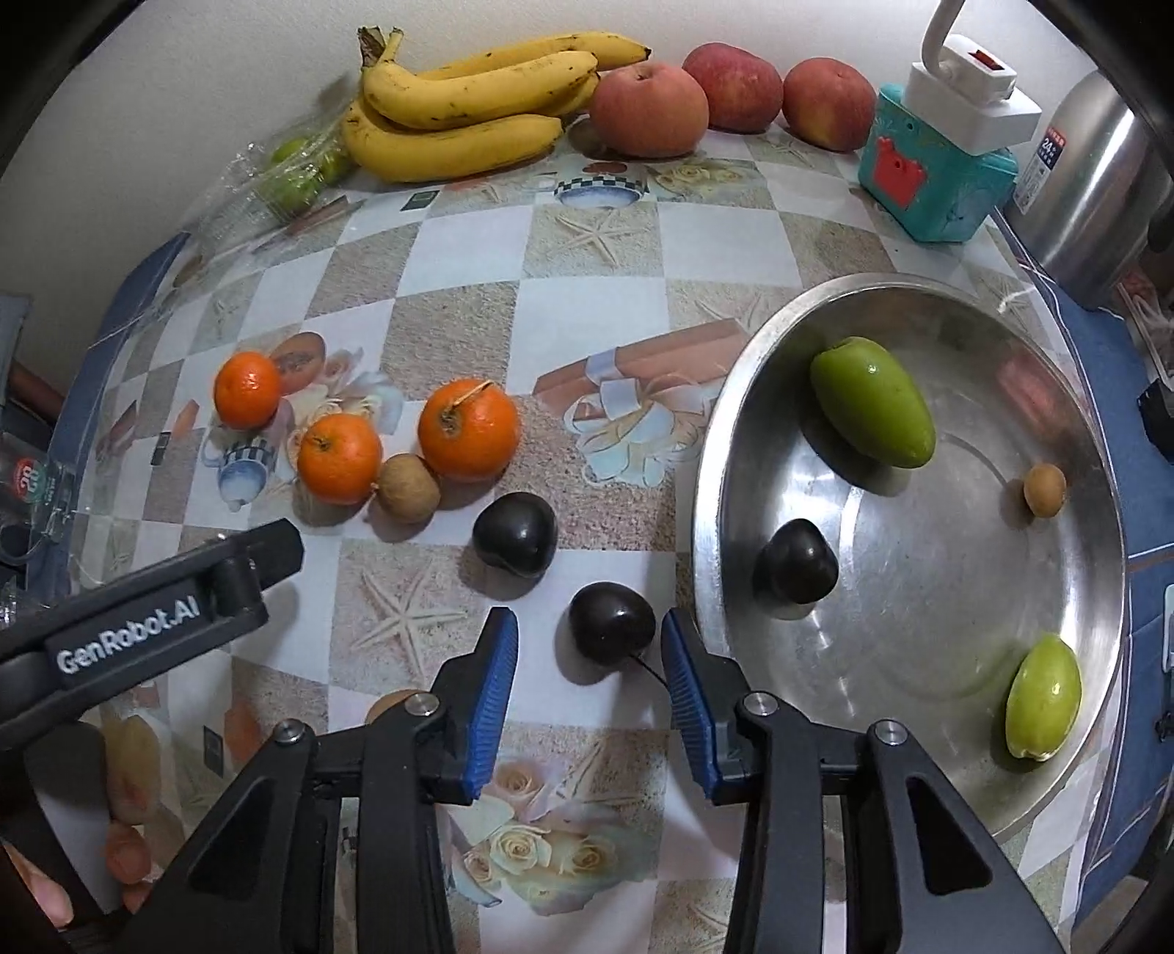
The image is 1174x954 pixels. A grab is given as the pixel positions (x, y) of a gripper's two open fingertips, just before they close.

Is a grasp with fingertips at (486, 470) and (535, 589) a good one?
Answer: No

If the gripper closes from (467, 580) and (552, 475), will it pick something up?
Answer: Yes

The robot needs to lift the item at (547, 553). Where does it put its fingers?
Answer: [[476, 594], [569, 481]]

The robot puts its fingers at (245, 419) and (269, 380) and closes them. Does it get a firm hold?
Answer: No

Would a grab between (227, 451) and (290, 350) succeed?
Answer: Yes

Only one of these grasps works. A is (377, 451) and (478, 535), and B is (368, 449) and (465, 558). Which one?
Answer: B

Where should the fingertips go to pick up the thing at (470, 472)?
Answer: [[405, 557], [511, 376]]

